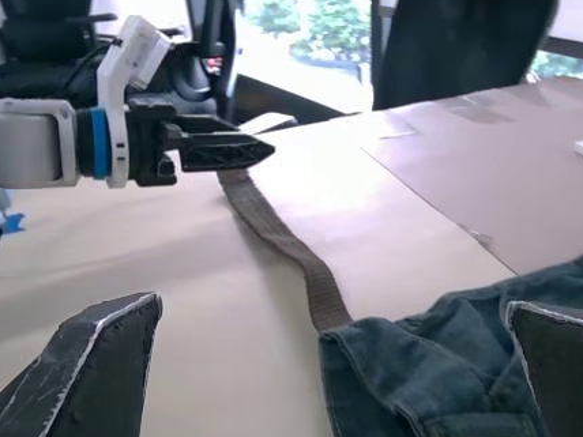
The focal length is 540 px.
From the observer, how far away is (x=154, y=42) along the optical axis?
43.4cm

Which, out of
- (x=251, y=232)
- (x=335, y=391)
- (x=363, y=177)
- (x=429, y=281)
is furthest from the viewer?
(x=363, y=177)

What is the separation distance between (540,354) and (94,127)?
0.389 meters

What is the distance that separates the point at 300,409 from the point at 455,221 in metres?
0.248

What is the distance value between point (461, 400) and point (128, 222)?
0.339 meters

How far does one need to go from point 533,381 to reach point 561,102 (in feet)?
2.512

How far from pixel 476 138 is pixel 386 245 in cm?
28.5

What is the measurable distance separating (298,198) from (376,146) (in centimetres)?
17.0

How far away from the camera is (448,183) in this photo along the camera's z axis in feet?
1.767

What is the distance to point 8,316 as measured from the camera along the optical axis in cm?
37.3

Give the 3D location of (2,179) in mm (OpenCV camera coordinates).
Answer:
(-211, -29, 397)

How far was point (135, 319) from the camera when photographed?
0.091 meters

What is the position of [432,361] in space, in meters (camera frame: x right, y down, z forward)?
(0.077, 0.078, 0.284)

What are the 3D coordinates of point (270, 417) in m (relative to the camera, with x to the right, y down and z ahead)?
(-0.011, 0.107, 0.283)

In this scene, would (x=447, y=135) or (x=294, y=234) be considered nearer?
(x=294, y=234)

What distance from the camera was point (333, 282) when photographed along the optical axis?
1.281 ft

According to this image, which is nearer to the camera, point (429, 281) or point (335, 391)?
point (335, 391)

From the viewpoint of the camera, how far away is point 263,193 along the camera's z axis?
0.540 meters

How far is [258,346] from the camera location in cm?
33.6

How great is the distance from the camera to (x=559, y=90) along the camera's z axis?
808mm

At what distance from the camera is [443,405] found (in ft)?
0.844

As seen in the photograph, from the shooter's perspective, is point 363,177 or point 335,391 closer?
point 335,391

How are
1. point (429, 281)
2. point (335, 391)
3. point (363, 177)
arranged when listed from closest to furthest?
point (335, 391)
point (429, 281)
point (363, 177)
